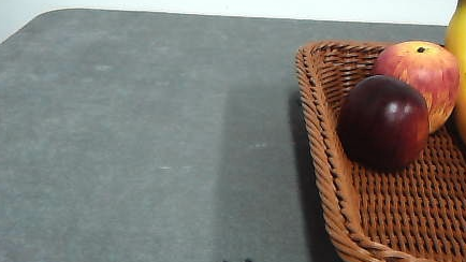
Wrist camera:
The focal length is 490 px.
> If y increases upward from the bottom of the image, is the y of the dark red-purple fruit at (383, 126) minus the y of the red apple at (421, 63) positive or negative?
negative
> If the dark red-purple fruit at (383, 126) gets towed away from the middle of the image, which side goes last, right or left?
left
